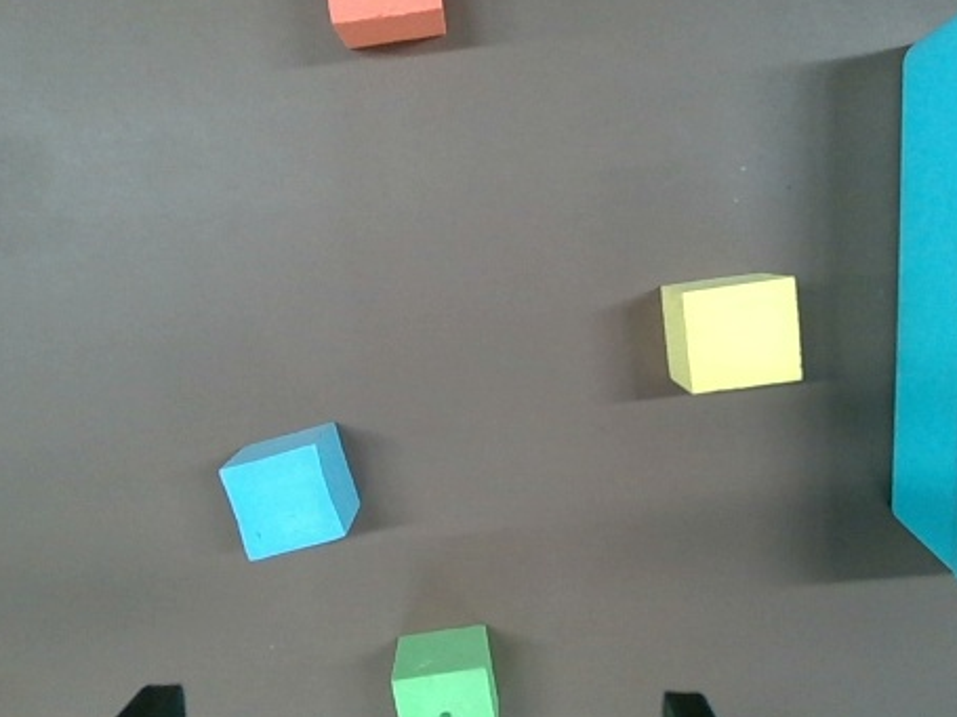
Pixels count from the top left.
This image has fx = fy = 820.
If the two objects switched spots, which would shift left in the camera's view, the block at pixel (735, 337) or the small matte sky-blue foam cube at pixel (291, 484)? The block.
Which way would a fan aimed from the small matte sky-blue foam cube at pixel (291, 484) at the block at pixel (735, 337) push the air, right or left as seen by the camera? Right.
